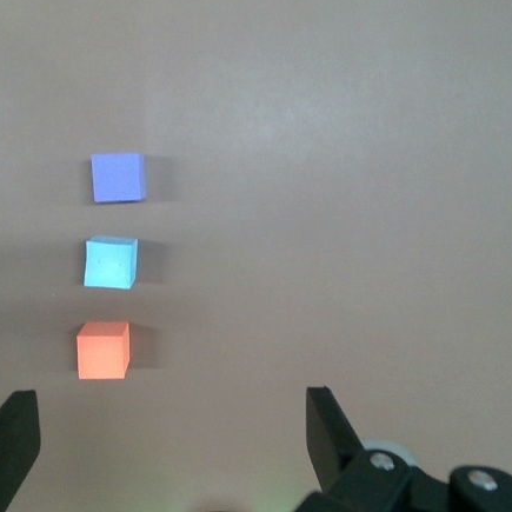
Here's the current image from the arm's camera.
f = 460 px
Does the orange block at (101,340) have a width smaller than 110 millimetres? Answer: Yes.
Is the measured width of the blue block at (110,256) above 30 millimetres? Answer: Yes.
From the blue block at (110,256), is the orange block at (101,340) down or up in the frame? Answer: Down.
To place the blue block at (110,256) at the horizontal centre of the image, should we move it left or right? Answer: Right.
